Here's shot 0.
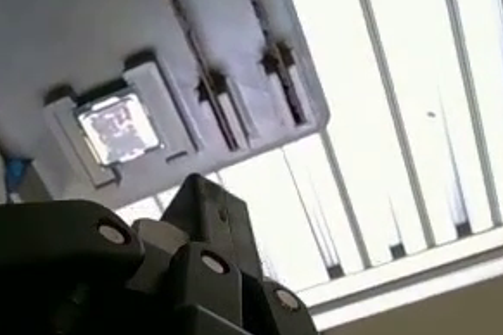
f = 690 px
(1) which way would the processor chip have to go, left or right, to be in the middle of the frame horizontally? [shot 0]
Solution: right
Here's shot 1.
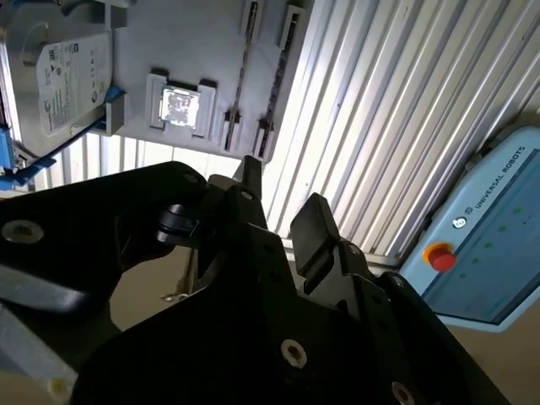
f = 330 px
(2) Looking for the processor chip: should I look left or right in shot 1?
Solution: left
